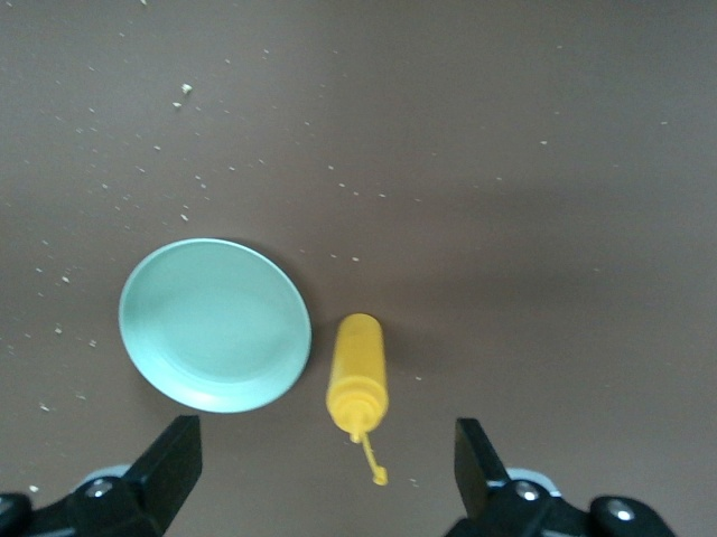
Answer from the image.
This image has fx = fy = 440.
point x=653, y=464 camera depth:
0.526 m
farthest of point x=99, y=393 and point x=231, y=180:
Point x=99, y=393
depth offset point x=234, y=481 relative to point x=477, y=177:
0.117 m
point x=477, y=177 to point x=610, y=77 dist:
0.147 m
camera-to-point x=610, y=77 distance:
0.396 m
